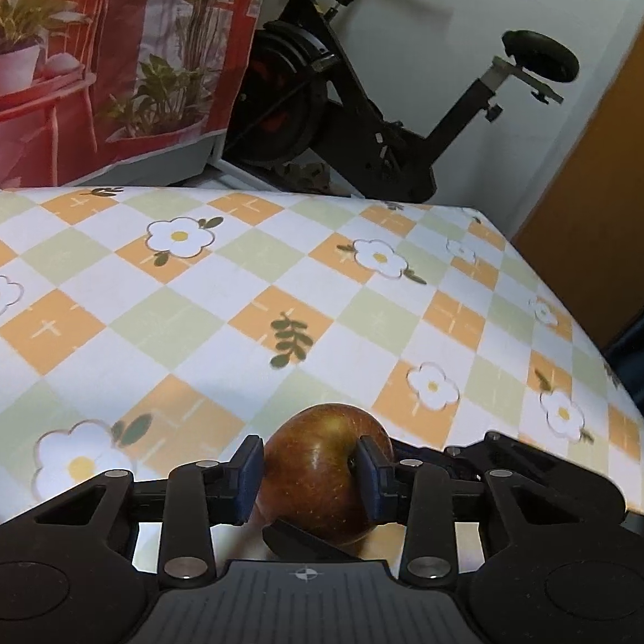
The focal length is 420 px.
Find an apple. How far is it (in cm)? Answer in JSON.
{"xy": [308, 487], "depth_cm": 14.6}
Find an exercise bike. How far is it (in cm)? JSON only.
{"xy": [286, 115], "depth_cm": 110.3}
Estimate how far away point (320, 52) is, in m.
0.935
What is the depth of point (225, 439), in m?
0.217
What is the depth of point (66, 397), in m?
0.202
